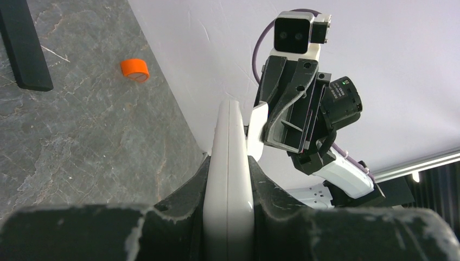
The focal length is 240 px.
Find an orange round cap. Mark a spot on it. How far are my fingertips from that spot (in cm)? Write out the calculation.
Where the fingertips would meet: pixel (230, 160), depth ~ 14.9 cm
Orange round cap: pixel (134, 69), depth ~ 50.4 cm
Ahead = object depth - fingertip depth = 50.4 - 14.9 = 35.5 cm
Right of the fingertips ~ -21.2 cm
Down from the fingertips ~ -15.1 cm
Total distance = sqrt(ahead**2 + right**2 + down**2) = sqrt(35.5**2 + (-21.2)**2 + (-15.1)**2) = 44.0 cm
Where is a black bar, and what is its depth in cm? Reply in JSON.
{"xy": [24, 43], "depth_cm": 29.2}
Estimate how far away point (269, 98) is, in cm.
23.0
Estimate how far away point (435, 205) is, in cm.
347.5
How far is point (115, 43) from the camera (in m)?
0.508
